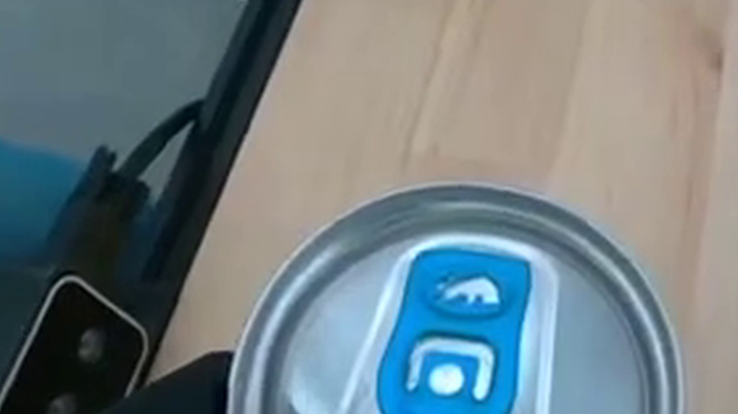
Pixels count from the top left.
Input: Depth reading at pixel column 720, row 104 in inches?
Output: 9.9 inches
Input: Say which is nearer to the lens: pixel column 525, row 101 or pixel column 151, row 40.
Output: pixel column 525, row 101
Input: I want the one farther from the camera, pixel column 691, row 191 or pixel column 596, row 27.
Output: pixel column 596, row 27
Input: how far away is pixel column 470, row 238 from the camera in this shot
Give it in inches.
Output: 3.7 inches
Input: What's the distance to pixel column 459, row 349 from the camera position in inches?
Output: 3.4 inches
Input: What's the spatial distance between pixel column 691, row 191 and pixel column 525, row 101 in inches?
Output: 2.3 inches
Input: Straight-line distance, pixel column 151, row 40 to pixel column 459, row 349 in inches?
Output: 57.0 inches
